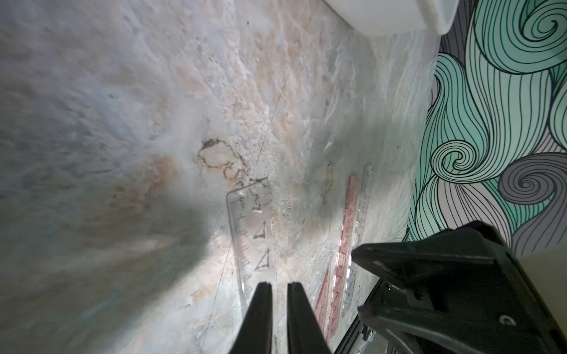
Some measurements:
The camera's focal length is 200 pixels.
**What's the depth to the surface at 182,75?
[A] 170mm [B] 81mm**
[B] 81mm

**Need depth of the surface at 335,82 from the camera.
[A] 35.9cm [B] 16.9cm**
[B] 16.9cm

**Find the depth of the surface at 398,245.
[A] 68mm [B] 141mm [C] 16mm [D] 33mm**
[B] 141mm

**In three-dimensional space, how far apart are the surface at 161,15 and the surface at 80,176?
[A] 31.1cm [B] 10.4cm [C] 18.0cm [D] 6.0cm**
[D] 6.0cm

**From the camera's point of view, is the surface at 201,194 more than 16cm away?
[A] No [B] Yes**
[A] No

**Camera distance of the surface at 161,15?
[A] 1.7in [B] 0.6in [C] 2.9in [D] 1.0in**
[C] 2.9in

